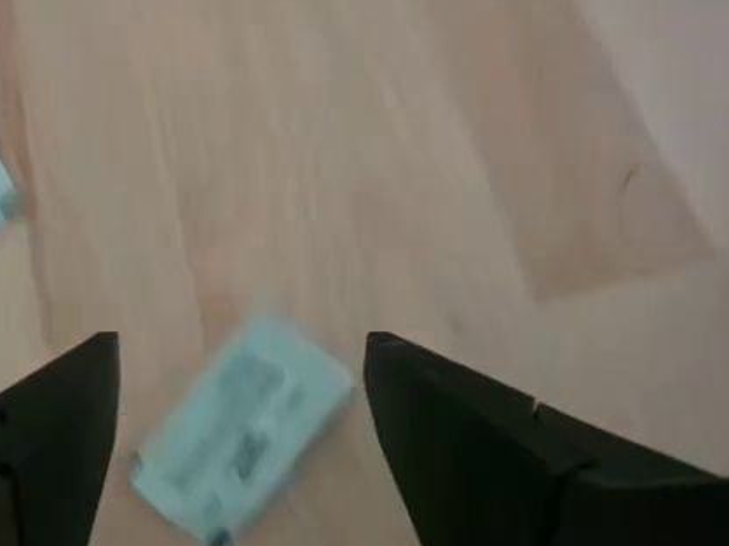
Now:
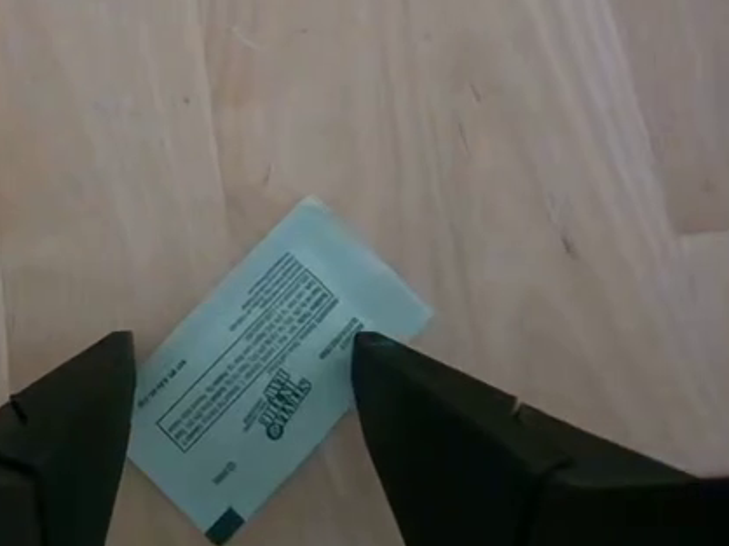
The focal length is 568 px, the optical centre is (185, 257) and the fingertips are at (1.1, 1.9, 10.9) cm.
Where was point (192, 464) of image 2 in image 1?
[189, 502]
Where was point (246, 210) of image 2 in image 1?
[217, 319]
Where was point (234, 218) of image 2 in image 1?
[208, 324]
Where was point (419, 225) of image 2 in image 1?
[344, 318]
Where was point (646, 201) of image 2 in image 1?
[512, 283]
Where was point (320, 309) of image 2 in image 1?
[273, 385]
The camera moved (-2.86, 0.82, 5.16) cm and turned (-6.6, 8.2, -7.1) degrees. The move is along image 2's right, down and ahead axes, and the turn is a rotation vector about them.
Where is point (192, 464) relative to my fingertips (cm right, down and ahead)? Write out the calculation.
Same point in image 1: (189, 502)
Lens distortion: small
Corrected for the turn = (189, 502) rotated by (6.6, -8.2, 7.1) degrees = (83, 424)
Parallax in x = 83 - 192 = -109 px
Pixels from centre = 83 - 185 = -102 px
Depth = (focal length * move right - pixels from centre * move ahead) / parallax = (568 * (-2.86) - (-102) * 5.16) / (-109) = (-1624.48 - (-526.32)) / (-109) = -1098.16 / (-109) = 10.1 cm
Right of the camera = (x - centre x) * depth / focal length = (192 - 185) * 10.1 / 568 = 0.1 cm
Down from the camera = (y - centre y) * depth / focal length = (464 - 257) * 10.1 / 568 = 3.7 cm
Offset = (right, down, depth) - fingertips = (0.1, 3.7, 10.1) - (1.1, 1.9, 10.9) = (-1.0, 1.8, -0.8) cm
Would the fingertips close on that exact spot? maybe
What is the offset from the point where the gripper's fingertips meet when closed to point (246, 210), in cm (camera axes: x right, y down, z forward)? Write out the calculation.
Same point in image 1: (217, 319)
Lens distortion: small
Corrected for the turn = (217, 319) rotated by (6.6, -8.2, 7.1) degrees = (132, 252)
Parallax in x = 132 - 246 = -114 px
Pixels from centre = 132 - 185 = -53 px
Depth = (focal length * move right - pixels from centre * move ahead) / parallax = (568 * (-2.86) - (-53) * 5.16) / (-114) = (-1624.48 - (-273.48)) / (-114) = -1351 / (-114) = 11.9 cm
Right of the camera = (x - centre x) * depth / focal length = (246 - 185) * 11.9 / 568 = 1.3 cm
Down from the camera = (y - centre y) * depth / focal length = (210 - 257) * 11.9 / 568 = -1.0 cm
Offset = (right, down, depth) - fingertips = (1.3, -1.0, 11.9) - (1.1, 1.9, 10.9) = (0.2, -2.9, 1.0) cm
Would the fingertips close on that exact spot? no
